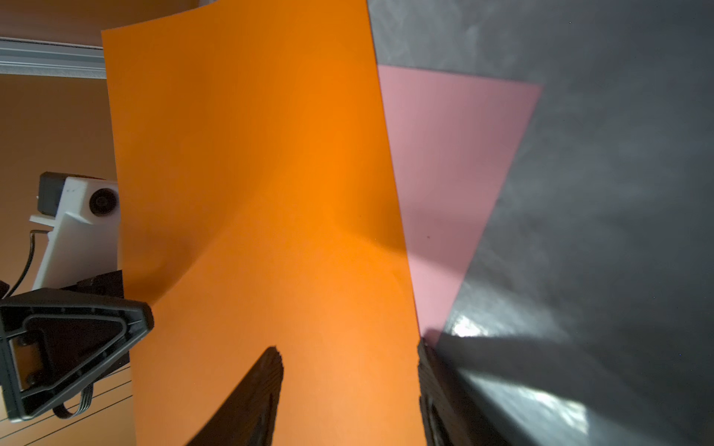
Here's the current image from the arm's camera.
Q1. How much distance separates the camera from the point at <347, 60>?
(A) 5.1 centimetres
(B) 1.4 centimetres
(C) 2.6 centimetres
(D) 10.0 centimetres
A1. D

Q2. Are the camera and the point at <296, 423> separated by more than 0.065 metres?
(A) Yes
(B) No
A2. A

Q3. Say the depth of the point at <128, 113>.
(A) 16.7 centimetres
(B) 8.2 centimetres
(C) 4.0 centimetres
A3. A

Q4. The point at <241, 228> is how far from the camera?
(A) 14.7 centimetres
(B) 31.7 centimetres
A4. A

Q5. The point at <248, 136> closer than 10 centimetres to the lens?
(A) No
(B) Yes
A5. A

